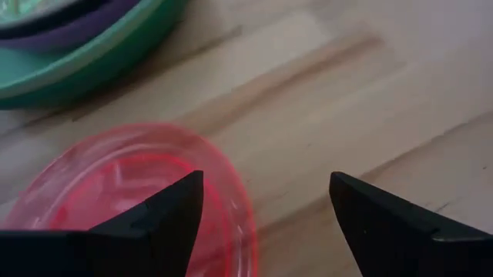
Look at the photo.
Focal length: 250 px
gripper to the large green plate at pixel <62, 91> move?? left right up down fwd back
0.139 m left, 0.029 m up, 0.075 m forward

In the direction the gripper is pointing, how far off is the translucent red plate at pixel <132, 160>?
roughly 0.062 m

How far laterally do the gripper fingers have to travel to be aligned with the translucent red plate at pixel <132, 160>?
0.091 m left

